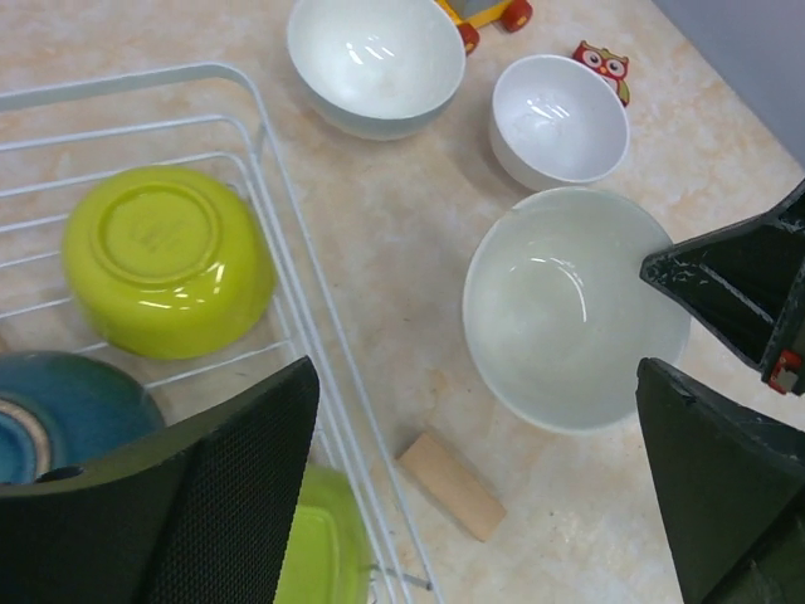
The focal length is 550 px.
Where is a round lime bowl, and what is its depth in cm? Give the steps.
Location: (167, 263)
Edge pixels: (122, 173), (212, 352)
Span in the image = sqrt((212 - 122)^2 + (352 - 173)^2) = 200 px
True span: about 10.5 cm
Distance from the camera = focal length * true span / span in the image = 550 * 10.5 / 200 = 28.9 cm
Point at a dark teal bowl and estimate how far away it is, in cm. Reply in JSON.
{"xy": [37, 409], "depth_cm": 22.8}
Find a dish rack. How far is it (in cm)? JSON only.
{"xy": [30, 144], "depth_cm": 28.9}
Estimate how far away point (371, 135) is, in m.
0.371
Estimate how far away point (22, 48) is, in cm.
36.0
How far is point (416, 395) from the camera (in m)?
0.369
